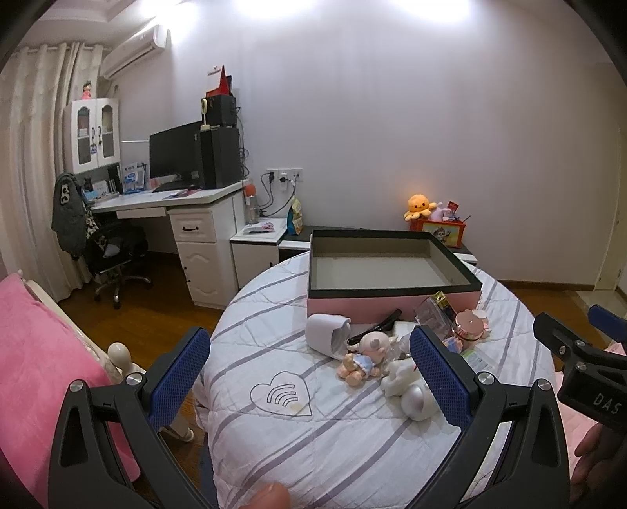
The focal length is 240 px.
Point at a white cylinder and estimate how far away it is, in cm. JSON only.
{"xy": [327, 337], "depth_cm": 27.3}
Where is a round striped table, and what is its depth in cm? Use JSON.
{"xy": [298, 443], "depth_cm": 17.8}
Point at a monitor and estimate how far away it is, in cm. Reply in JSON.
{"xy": [176, 157], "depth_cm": 143.9}
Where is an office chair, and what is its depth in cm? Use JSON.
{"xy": [114, 251], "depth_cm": 133.3}
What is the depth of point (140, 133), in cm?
156.9
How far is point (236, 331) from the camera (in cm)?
31.9
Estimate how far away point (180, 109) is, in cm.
143.7
